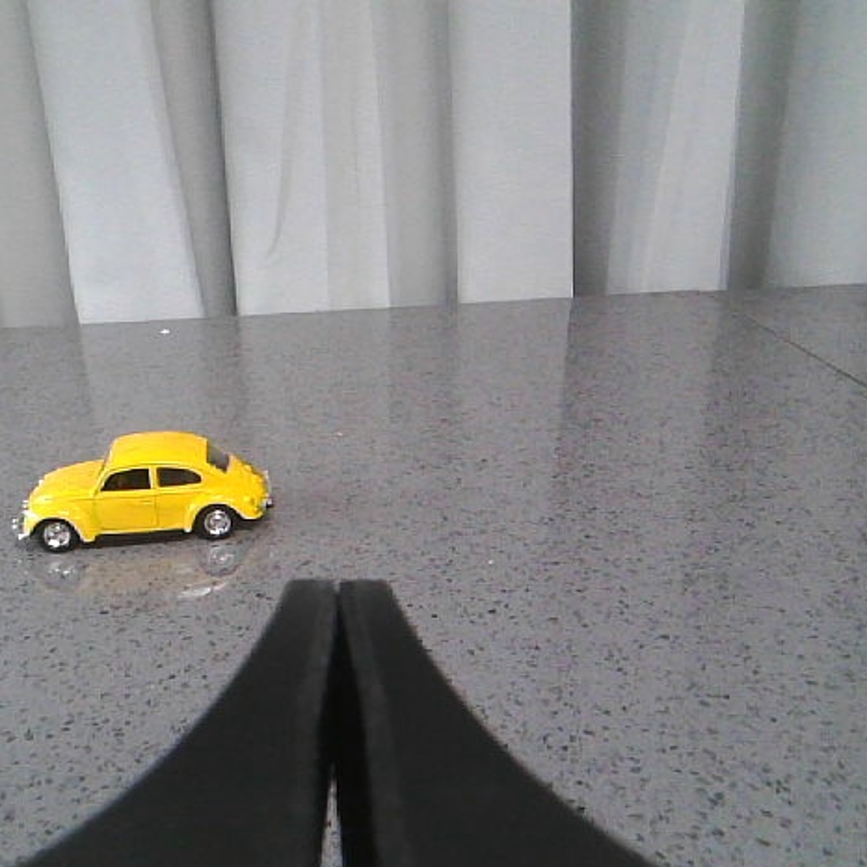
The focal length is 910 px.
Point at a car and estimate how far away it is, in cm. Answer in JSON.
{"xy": [159, 479], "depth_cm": 39.6}
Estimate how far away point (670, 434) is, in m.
0.492
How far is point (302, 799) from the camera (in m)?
0.068
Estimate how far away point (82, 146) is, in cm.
69.7
